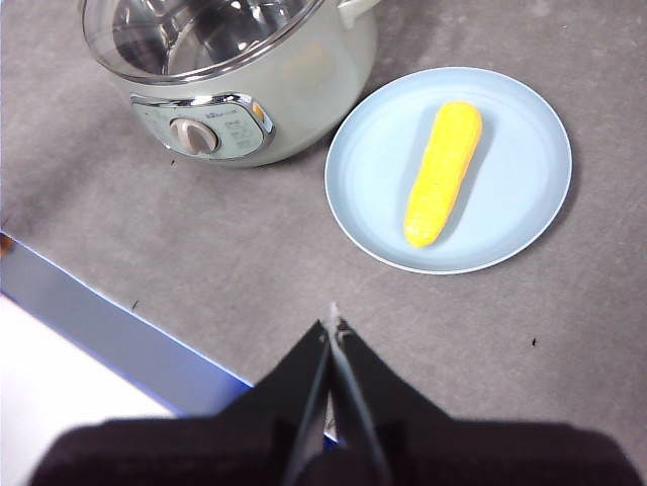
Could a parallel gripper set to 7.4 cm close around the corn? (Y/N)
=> Y
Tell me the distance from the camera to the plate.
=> 39.6 cm
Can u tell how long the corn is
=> 12.9 cm
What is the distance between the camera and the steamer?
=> 37.6 cm
